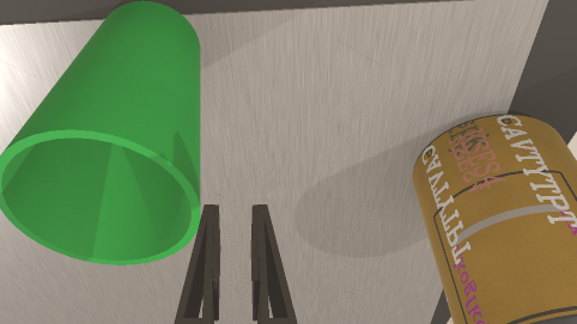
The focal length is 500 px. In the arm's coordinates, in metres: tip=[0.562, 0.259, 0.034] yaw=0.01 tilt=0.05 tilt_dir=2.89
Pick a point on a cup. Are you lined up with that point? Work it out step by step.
Cup: pixel (108, 181)
Spot straight below the gripper: (249, 3)
Error right in the image ≈ -0.054 m
Error up in the image ≈ -0.046 m
Image right, in the arm's axes = (cos(yaw), sin(yaw)) = (cos(0.01), sin(0.01)) = (1.000, 0.010)
Image up, in the arm's axes = (-sin(yaw), cos(yaw)) = (-0.010, 1.000)
Move = error right × image right + error up × image up = -0.054 × (1.000, 0.010) + (-0.046) × (-0.010, 1.000) = (-0.054, -0.047) m
New position = tip + move = (0.562, 0.259) + (-0.054, -0.047) = (0.508, 0.212) m
Distance to move = √((-0.054)² + (-0.047)²) = 0.072 m
Lined up (within 0.02 m)? 0.072 ≥ 0.02, so no
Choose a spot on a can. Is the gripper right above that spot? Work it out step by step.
Can: pixel (523, 261)
Spot straight below the gripper: (249, 3)
Error right in the image ≈ 0.104 m
Error up in the image ≈ -0.058 m
Image right, in the arm's axes = (cos(yaw), sin(yaw)) = (cos(0.01), sin(0.01)) = (1.000, 0.010)
Image up, in the arm's axes = (-sin(yaw), cos(yaw)) = (-0.010, 1.000)
Move = error right × image right + error up × image up = 0.104 × (1.000, 0.010) + (-0.058) × (-0.010, 1.000) = (0.105, -0.057) m
New position = tip + move = (0.562, 0.259) + (0.105, -0.057) = (0.667, 0.202) m
Distance to move = √(0.105² + (-0.057)²) = 0.119 m
Lined up (within 0.02 m)? 0.119 ≥ 0.02, so no
